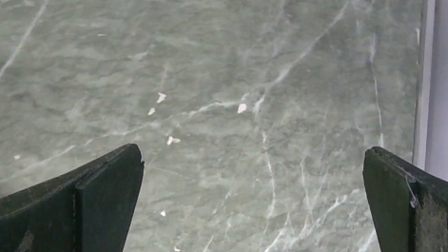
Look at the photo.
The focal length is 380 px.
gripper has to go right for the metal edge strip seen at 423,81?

yep

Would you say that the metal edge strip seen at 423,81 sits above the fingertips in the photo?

yep

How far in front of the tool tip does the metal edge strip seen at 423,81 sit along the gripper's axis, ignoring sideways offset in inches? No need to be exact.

9 in

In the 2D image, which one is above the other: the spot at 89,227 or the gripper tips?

the gripper tips

